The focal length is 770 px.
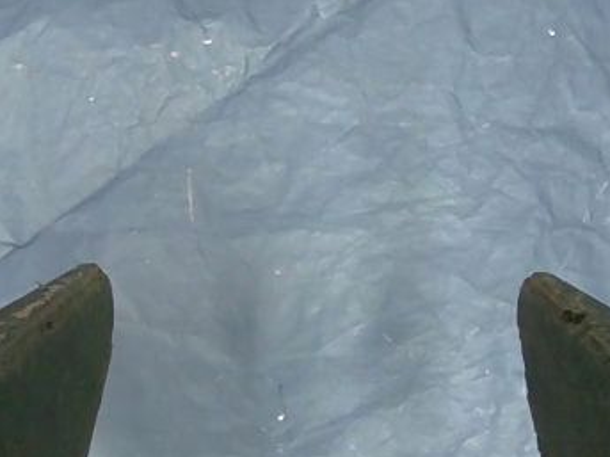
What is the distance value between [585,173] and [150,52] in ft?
0.559

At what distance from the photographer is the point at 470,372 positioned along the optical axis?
27.1 centimetres

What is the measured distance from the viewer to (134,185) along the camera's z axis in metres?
0.282

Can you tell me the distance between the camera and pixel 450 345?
273mm

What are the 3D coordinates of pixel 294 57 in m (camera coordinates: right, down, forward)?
(-0.004, -0.065, 0.292)

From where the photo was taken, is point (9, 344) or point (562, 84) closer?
point (9, 344)

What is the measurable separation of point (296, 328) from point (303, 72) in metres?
0.097

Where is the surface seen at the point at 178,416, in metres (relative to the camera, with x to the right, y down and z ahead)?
(-0.043, 0.064, 0.266)

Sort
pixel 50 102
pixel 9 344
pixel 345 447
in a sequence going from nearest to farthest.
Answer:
pixel 9 344 < pixel 345 447 < pixel 50 102

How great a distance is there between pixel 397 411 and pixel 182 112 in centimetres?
13.3

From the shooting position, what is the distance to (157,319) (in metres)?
0.272

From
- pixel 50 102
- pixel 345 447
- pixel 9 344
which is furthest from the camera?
pixel 50 102

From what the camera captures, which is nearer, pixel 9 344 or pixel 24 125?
pixel 9 344

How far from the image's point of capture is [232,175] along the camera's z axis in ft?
0.930

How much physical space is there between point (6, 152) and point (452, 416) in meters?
0.186

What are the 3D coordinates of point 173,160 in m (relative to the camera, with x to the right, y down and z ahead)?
(-0.048, -0.025, 0.284)

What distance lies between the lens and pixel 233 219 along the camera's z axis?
0.280 meters

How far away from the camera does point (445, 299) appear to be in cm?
27.6

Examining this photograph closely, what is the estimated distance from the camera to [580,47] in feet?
0.968

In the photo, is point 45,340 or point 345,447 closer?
point 45,340

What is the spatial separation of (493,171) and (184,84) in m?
0.121

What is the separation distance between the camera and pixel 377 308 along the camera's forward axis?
0.275m

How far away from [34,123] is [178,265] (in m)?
0.076
